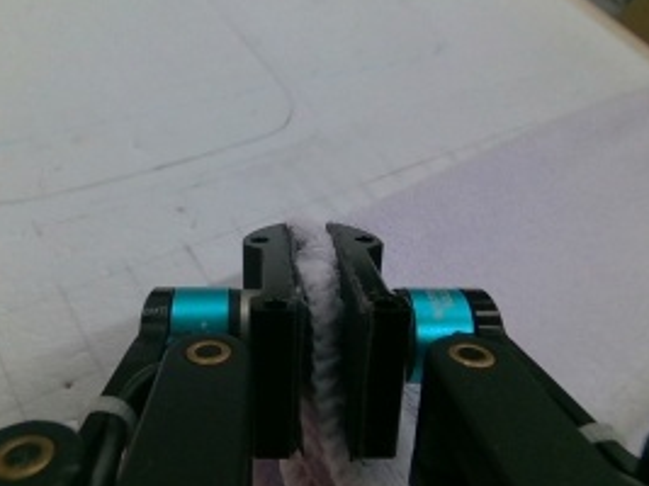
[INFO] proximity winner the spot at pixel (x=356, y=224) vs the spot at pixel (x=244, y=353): The spot at pixel (x=244, y=353)
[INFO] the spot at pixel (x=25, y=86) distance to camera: 17.1 cm
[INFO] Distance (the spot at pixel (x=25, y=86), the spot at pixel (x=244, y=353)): 15.3 cm
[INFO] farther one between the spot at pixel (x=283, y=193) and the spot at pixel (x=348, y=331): The spot at pixel (x=283, y=193)
